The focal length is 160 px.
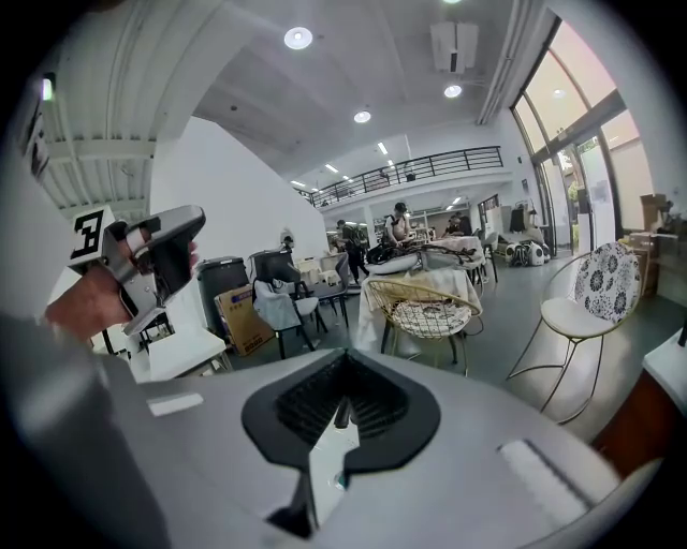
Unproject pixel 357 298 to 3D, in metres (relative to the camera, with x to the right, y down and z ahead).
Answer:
(0.155, 0.486, 2.684)

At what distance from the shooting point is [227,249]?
2.01 m

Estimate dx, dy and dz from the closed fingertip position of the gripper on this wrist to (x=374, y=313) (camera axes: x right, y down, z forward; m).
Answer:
(0.174, 0.238, 0.933)

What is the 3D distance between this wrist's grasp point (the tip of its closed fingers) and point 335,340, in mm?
1570

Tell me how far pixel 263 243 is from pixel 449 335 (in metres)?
2.95

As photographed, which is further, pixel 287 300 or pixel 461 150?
pixel 461 150

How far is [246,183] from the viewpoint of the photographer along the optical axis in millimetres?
2406

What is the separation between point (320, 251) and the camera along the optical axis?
437.4 cm

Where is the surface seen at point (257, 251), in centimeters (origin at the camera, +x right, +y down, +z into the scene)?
(-156.9, -31.5, 253.7)

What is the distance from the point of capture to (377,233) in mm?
5968

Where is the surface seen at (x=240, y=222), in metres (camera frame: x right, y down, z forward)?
(-1.742, -0.766, 2.274)

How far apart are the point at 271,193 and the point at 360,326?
3.20 meters

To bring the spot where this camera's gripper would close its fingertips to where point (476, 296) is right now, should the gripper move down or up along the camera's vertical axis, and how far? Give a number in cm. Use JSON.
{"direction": "down", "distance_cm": 10.1}

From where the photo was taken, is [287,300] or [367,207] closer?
[287,300]

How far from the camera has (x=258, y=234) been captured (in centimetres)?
259.2

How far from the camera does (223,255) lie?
1.95 meters

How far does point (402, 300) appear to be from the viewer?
37.87 inches

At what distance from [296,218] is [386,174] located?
3.60 meters

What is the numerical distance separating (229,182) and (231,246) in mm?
1067

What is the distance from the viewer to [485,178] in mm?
3664

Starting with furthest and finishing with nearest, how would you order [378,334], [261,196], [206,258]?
[261,196]
[206,258]
[378,334]

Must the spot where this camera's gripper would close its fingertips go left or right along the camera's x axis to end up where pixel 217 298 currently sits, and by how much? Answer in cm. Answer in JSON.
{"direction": "left", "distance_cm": 125.2}

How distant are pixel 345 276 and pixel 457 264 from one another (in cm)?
110.7

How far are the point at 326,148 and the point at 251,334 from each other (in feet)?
21.52

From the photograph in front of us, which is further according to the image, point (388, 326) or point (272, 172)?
point (272, 172)

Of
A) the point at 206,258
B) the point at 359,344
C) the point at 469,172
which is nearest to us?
the point at 359,344

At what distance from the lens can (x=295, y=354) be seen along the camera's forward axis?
1.36m
